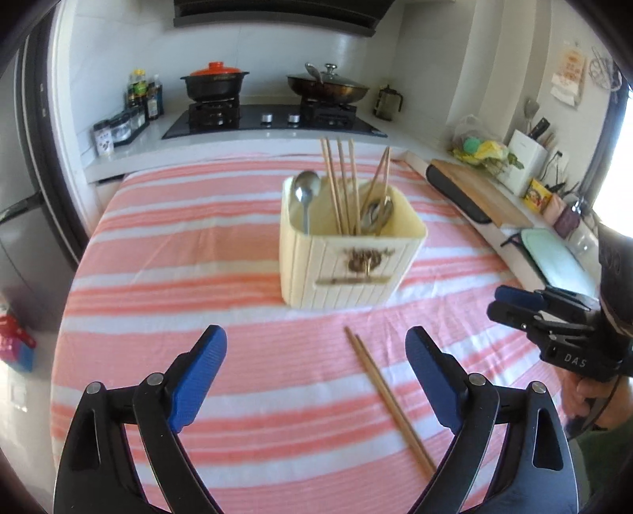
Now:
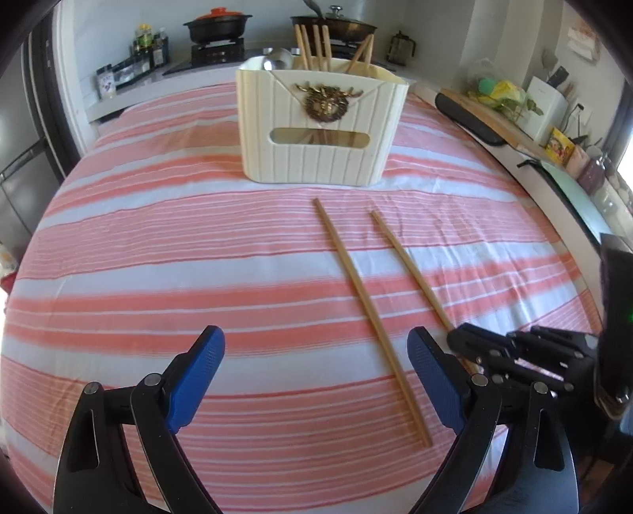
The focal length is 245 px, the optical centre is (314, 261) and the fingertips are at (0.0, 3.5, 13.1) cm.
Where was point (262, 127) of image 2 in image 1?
[309, 278]
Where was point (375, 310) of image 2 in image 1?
[397, 410]
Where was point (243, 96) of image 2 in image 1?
[295, 255]
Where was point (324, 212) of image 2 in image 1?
[356, 339]
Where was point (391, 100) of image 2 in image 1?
[414, 253]
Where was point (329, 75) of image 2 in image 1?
[370, 239]
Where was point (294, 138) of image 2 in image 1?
[333, 283]
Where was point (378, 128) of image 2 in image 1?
[400, 270]
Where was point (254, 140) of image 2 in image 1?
[300, 285]
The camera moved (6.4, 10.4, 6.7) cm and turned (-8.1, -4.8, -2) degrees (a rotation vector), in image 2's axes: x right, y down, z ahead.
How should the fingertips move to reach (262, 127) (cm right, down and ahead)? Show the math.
In image 1: (309, 278)
Lens distortion: too large to triangulate
Estimated depth: about 19.8 cm
Right of the camera: about -4.8 cm
Down from the camera: about -12.4 cm
Offset = (right, down, depth) - fingertips = (-4.8, -12.4, 19.8) - (0.0, 3.5, 13.1) = (-4.8, -15.9, 6.7) cm
Would closing now pinch that exact spot? no
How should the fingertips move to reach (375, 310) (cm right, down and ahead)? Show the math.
In image 1: (397, 410)
Lens distortion: too large to triangulate
Estimated depth: about 17.6 cm
Right of the camera: about 4.6 cm
Down from the camera: about 3.6 cm
Offset = (right, down, depth) - fingertips = (4.6, 3.6, 17.6) - (0.0, 3.5, 13.1) = (4.6, 0.1, 4.5) cm
Would closing now pinch that exact spot? no
